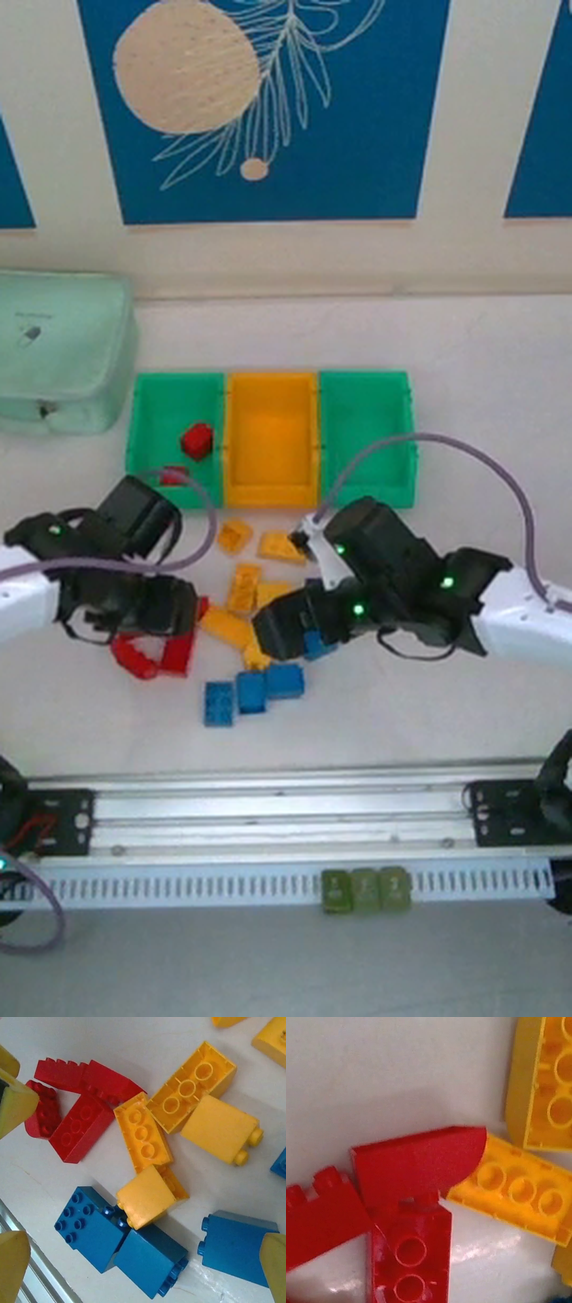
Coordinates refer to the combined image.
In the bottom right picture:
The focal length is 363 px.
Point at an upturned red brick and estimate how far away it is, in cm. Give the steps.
Pixel: (408, 1282)
Edges: (369, 1278), (449, 1278)
Span in pixels = 449 - 369 = 80 px
Real span ≈ 3.3 cm
Distance from the camera = focal length * real span / span in pixels = 363 * 3.3 / 80 = 15.0 cm
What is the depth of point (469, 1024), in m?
0.148
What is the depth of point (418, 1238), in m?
0.142
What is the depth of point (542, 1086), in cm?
14.2
